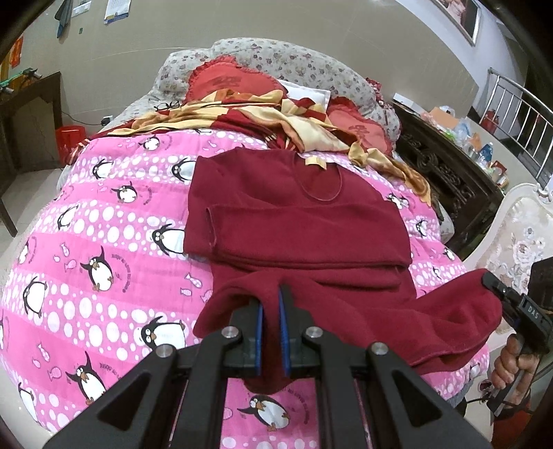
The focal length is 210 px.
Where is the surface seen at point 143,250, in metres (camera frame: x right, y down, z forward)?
(-0.162, 0.019, 0.244)

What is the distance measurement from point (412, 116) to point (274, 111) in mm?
1202

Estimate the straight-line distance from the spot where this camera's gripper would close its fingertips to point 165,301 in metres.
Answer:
0.151

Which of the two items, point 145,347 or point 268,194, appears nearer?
point 145,347

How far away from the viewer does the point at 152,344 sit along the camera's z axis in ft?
0.593

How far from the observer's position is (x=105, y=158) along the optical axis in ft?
1.030

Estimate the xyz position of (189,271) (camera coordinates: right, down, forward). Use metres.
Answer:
(-0.097, 0.045, 0.251)

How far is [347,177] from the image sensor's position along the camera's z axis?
1.314 ft

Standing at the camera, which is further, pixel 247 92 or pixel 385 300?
pixel 247 92

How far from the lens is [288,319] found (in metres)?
0.087

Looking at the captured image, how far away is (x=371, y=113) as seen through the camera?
923 mm

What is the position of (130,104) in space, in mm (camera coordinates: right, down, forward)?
(-883, -851, 956)

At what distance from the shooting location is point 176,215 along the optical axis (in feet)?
0.972

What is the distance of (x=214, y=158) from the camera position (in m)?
0.333

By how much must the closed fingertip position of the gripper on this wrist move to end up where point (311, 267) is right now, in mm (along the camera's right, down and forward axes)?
(61, 8, 151)

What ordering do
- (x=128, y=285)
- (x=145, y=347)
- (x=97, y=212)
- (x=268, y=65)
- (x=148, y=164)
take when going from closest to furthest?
1. (x=145, y=347)
2. (x=128, y=285)
3. (x=97, y=212)
4. (x=148, y=164)
5. (x=268, y=65)

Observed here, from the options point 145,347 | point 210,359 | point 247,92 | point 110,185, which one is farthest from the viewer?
point 247,92

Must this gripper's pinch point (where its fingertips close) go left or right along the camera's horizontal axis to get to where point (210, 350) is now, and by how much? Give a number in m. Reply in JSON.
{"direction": "left", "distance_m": 0.020}

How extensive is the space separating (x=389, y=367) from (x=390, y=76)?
171.0 cm

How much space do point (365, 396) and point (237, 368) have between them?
0.049 m

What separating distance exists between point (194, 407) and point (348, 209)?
376 mm

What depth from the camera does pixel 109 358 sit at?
0.489ft

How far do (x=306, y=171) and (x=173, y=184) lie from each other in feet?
0.785

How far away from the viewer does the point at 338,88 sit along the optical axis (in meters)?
0.821

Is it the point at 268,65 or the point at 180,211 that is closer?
the point at 180,211

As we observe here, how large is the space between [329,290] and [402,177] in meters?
0.563

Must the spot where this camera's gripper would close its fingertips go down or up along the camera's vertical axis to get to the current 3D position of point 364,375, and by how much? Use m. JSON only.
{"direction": "down", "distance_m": 0.018}
